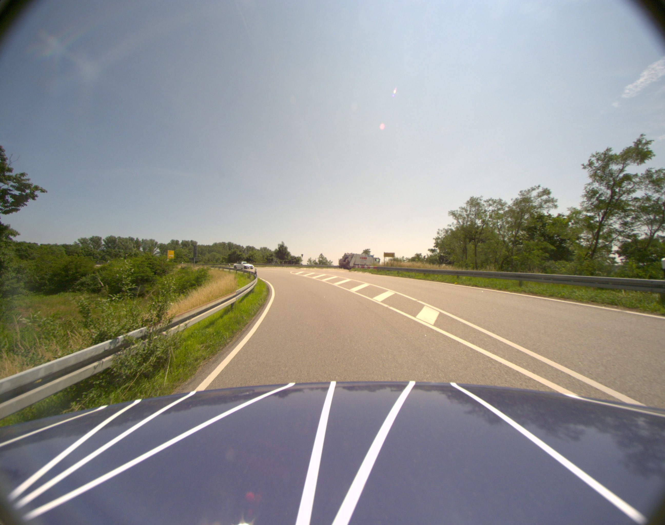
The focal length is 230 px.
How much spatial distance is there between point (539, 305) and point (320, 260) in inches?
2394

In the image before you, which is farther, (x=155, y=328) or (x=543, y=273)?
(x=543, y=273)

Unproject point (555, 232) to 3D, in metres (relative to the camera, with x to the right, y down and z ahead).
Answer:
(13.06, -1.92, 13.75)

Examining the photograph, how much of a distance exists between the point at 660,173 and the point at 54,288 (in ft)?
232

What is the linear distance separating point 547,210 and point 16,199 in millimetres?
48274

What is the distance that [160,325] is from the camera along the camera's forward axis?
3.60 m

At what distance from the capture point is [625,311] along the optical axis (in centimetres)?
601

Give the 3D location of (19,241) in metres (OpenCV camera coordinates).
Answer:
(-37.31, -2.77, 27.75)

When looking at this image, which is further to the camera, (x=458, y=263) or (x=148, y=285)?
(x=148, y=285)

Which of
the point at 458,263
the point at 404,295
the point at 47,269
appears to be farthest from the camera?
the point at 47,269

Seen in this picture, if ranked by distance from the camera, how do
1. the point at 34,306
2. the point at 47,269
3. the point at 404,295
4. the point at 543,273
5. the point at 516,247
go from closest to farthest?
the point at 404,295, the point at 543,273, the point at 516,247, the point at 34,306, the point at 47,269

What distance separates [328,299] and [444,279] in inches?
330

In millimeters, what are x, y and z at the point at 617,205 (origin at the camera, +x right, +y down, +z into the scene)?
(13204, -2762, 10862)

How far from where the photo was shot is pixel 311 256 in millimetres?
72923

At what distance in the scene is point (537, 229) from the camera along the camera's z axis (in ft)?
56.6

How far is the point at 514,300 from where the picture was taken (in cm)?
841

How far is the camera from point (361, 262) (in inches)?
1942

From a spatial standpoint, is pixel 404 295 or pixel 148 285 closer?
pixel 404 295

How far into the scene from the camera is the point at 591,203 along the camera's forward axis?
1201 cm

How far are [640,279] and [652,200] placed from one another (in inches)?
212

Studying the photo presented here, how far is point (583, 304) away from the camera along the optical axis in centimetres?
697

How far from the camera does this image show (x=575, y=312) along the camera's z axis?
6451mm

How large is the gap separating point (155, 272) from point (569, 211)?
4854 cm
